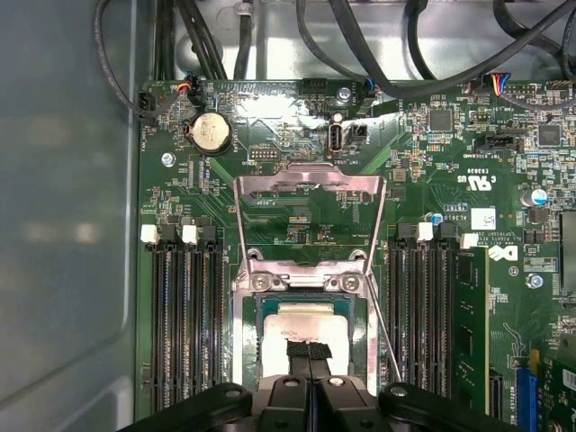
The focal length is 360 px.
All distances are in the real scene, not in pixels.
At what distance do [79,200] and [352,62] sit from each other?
6.34 inches

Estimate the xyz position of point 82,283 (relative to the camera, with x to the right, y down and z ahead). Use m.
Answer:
(-0.085, 0.026, 0.147)

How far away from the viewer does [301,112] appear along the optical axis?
193 mm

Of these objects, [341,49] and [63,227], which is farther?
[341,49]

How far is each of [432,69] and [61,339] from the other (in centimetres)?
22.8

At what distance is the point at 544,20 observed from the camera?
0.568 ft

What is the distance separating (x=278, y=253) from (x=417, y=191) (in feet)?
0.267

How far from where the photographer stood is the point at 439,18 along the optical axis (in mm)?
207

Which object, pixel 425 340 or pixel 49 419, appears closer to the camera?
pixel 49 419

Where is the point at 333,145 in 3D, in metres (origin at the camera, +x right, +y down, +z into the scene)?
(0.024, -0.039, 0.183)

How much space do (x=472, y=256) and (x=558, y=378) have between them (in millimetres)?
67

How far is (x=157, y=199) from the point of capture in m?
0.193

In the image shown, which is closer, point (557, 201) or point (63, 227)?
point (63, 227)

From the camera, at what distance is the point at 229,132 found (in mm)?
189

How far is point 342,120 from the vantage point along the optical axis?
0.598 feet

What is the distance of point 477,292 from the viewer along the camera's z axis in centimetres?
16.1

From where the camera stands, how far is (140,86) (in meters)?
0.195

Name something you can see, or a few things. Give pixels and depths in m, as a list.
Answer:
- motherboard (450, 161): 0.191 m
- hinged cover plate (306, 177): 0.144 m
- cpu (302, 320): 0.182 m
- thin locking lever (383, 328): 0.187 m
